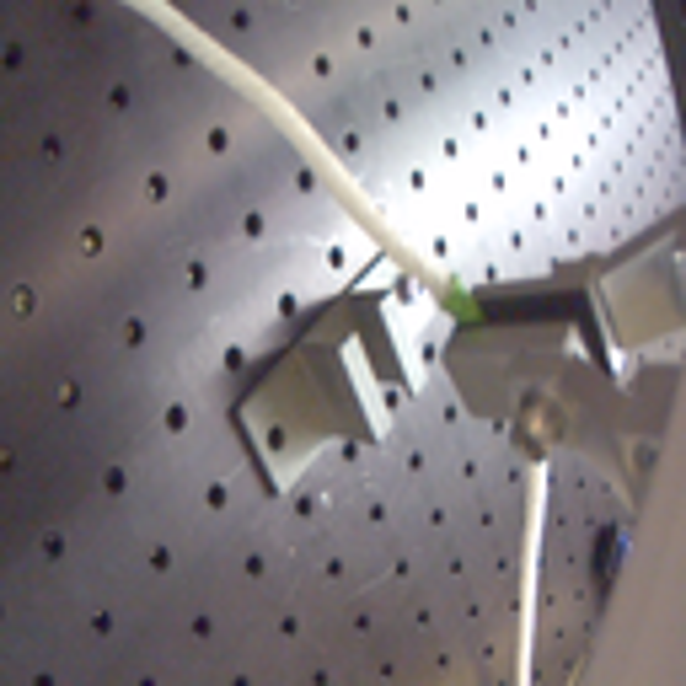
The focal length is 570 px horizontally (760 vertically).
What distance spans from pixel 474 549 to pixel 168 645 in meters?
0.152

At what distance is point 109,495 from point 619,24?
38.3cm

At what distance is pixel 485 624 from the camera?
273 millimetres

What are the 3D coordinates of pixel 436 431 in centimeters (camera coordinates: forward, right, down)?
(24.5, 3.9, 2.8)

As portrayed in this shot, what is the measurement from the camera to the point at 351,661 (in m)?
0.223

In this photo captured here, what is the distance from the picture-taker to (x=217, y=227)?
18.3 centimetres

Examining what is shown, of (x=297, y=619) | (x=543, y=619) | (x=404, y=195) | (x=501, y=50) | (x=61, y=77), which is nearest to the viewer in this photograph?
(x=61, y=77)

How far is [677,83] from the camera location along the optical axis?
0.821 meters

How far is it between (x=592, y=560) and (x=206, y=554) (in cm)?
26.3

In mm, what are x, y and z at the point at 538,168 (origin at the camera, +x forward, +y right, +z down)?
(286, 102, -72)

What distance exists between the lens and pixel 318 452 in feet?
0.674

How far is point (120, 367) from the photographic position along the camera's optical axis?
165 millimetres

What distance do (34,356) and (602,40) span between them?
355 mm

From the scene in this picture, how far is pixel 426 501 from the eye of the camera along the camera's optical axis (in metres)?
0.243

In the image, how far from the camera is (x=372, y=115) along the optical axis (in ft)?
0.717

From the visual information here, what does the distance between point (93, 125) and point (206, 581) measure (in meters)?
0.119

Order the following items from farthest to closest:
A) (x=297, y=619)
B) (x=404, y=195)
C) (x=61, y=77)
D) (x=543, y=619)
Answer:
(x=543, y=619)
(x=404, y=195)
(x=297, y=619)
(x=61, y=77)

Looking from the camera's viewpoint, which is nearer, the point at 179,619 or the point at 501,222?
the point at 179,619

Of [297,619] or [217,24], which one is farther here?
[297,619]

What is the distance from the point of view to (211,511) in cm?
18.5

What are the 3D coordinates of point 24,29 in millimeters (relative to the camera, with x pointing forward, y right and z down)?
(141, -98, -72)

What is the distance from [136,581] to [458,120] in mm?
197

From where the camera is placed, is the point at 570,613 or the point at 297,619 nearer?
the point at 297,619
